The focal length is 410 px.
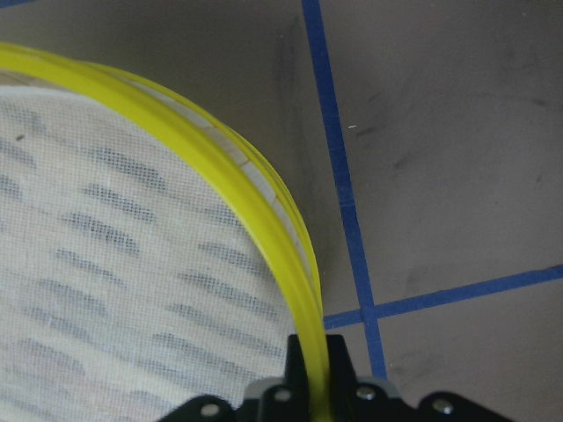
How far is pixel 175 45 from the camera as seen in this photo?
0.782ft

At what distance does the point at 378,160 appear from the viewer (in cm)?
25.6

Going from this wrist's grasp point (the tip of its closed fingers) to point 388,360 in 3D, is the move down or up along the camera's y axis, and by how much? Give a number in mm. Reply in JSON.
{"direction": "down", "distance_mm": 45}

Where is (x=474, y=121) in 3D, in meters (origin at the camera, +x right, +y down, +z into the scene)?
(0.117, -0.054, 0.254)

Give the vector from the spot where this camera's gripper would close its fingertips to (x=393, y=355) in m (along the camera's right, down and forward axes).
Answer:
(0.063, 0.042, 0.122)

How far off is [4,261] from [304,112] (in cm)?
17.1

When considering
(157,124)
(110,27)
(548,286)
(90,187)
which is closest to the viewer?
(157,124)

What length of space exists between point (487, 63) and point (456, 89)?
24 mm

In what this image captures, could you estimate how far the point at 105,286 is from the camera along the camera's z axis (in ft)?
0.535

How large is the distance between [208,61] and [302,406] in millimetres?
199

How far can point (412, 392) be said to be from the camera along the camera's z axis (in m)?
0.288

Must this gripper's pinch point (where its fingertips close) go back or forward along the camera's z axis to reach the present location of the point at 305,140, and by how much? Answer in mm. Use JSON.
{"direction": "forward", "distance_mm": 92}

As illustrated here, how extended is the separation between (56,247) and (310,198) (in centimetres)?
14.6

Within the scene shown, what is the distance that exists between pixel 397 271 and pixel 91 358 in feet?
0.609

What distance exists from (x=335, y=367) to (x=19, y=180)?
0.134 m

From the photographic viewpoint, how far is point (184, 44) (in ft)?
0.782

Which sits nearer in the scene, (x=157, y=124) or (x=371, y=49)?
(x=157, y=124)

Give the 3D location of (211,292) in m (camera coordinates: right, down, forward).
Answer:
(-0.029, 0.033, 0.158)

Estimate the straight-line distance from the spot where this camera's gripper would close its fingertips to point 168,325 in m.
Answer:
0.060

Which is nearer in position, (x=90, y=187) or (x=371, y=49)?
(x=90, y=187)

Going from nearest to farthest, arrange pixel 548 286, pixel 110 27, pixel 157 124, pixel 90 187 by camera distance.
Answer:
pixel 157 124, pixel 90 187, pixel 110 27, pixel 548 286

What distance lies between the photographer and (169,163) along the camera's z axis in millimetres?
146

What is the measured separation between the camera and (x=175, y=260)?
157mm

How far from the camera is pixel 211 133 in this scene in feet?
0.355

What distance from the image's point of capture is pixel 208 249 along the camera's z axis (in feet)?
0.505

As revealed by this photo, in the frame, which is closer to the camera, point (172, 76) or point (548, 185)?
point (172, 76)

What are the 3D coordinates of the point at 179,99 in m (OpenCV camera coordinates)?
(-0.034, -0.035, 0.130)
